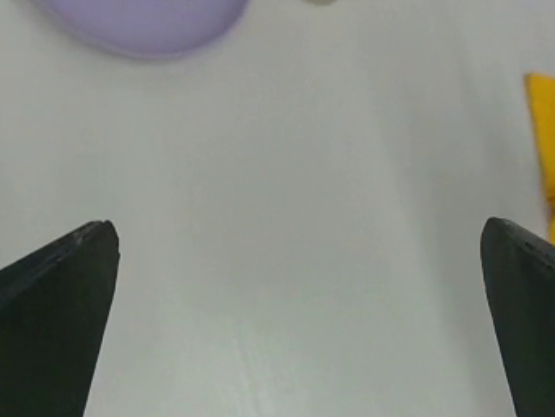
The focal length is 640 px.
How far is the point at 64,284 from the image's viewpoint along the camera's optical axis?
0.120 m

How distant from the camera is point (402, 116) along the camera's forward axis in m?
0.607

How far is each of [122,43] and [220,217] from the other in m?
0.160

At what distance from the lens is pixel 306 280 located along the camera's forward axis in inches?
20.42

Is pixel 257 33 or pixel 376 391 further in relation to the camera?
pixel 257 33

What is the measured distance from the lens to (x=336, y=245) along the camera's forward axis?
53.8 centimetres

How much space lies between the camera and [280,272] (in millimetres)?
511

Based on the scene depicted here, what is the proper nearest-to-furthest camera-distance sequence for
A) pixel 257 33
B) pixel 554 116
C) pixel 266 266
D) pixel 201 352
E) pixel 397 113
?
pixel 201 352 < pixel 266 266 < pixel 257 33 < pixel 397 113 < pixel 554 116

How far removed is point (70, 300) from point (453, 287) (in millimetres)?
498

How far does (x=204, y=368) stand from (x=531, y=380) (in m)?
0.371

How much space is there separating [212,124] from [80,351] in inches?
15.87

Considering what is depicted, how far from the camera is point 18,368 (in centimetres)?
10.2

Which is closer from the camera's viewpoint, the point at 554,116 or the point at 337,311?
the point at 337,311

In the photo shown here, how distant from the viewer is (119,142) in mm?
485

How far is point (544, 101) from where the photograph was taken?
27.31 inches

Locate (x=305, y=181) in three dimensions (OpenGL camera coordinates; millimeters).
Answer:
(24, 23, -543)

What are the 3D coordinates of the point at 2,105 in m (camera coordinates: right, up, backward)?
(-0.198, 0.075, -0.456)

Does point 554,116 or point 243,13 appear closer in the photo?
point 243,13

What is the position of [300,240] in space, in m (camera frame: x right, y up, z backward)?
(0.019, -0.025, -0.525)

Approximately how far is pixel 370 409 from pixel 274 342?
96 mm

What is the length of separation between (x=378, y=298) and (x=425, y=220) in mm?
93

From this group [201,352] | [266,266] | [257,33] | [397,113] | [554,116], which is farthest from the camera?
[554,116]

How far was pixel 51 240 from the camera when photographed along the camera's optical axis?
0.446m
